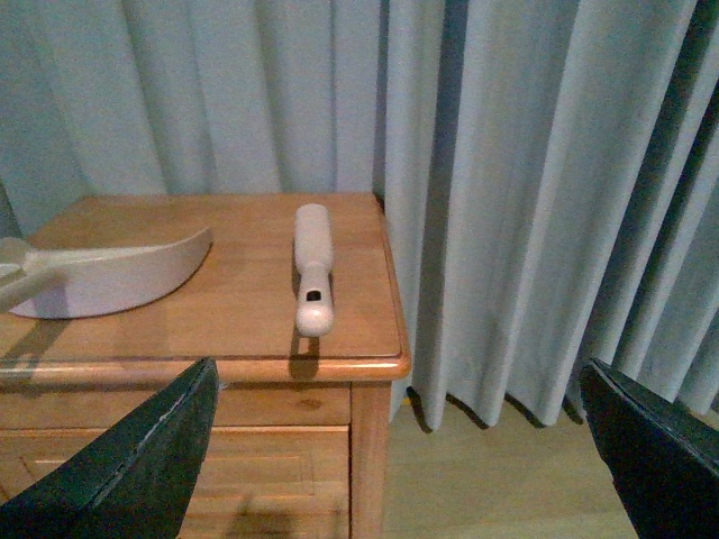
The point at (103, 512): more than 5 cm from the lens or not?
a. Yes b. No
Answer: a
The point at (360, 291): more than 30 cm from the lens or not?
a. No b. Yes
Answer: b
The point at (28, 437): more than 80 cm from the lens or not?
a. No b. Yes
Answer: a
